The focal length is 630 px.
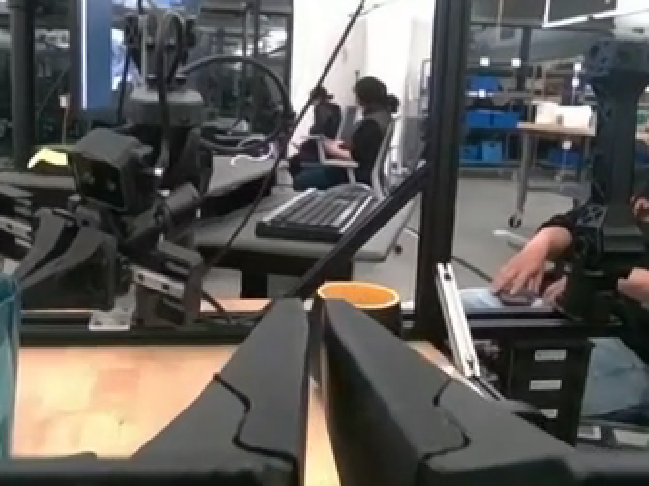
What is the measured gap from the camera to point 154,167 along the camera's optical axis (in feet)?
1.45

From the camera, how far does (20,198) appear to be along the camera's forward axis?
0.45 m

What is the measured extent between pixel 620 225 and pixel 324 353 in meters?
0.87

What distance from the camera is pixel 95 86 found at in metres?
1.13

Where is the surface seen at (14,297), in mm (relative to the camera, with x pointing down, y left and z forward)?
(29, 164, 317)

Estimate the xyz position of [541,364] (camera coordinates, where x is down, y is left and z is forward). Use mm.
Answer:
(169, -298, 914)

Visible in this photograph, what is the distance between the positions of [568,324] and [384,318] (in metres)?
0.39

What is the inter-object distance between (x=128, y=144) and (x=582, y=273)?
70.6cm

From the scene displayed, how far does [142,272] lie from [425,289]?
0.50m

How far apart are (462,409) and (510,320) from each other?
34.96 inches

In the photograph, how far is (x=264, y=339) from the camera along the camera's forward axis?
87mm

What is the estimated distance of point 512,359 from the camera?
0.91 meters

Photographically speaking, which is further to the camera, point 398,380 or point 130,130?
point 130,130

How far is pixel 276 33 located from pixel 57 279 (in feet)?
16.52

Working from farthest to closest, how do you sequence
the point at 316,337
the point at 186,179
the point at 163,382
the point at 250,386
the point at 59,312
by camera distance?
the point at 59,312 → the point at 163,382 → the point at 186,179 → the point at 316,337 → the point at 250,386

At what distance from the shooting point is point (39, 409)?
599 mm

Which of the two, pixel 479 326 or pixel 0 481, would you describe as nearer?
pixel 0 481

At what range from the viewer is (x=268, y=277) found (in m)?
1.10

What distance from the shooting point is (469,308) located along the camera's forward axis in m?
0.94

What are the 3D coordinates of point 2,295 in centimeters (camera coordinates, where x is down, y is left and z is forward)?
(3.0, 18.2, 33.8)

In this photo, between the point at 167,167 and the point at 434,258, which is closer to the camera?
the point at 167,167

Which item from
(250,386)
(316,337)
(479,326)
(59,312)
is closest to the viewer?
(250,386)

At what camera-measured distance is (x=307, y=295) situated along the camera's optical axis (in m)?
0.84
